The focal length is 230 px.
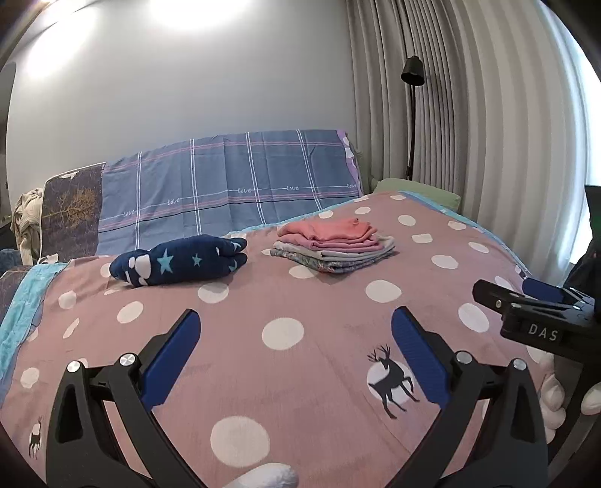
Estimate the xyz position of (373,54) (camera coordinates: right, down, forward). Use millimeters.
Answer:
(523, -1319, 1137)

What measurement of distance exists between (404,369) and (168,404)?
315 mm

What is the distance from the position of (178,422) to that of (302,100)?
1632 millimetres

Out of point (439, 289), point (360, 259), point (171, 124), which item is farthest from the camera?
point (171, 124)

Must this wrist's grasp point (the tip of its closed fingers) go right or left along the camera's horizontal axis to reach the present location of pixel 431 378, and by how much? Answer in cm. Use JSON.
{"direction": "right", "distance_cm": 5.0}

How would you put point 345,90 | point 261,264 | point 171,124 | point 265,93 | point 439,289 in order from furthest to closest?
1. point 345,90
2. point 265,93
3. point 171,124
4. point 261,264
5. point 439,289

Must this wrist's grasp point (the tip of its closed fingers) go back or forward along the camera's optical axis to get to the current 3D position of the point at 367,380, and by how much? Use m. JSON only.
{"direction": "forward", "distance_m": 0.120}

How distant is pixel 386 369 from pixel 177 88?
1538 mm

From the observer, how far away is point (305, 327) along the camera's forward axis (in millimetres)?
351

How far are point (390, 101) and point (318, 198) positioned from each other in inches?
32.10

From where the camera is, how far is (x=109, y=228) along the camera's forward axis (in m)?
0.84

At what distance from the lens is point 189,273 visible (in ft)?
1.52

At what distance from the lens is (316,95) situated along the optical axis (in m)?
1.35

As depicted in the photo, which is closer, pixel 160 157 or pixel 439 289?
pixel 439 289

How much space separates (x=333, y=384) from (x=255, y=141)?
47.08 inches

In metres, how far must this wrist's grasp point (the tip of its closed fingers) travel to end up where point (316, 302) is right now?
0.29

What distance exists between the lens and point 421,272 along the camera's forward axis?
44.0cm

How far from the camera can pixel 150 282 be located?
18.87 inches

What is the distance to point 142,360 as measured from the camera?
2.48 inches

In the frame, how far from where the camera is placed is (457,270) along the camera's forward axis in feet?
1.41

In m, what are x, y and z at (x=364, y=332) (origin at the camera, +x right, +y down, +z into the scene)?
(0.101, 0.136, 0.327)

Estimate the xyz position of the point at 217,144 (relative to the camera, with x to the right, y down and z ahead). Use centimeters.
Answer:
(-42.3, -52.1, 108.2)

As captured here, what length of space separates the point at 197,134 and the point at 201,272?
102.0cm

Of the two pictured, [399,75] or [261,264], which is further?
[399,75]

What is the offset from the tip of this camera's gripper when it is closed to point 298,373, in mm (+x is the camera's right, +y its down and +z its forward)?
(1, 134, 139)

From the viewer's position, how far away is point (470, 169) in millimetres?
902
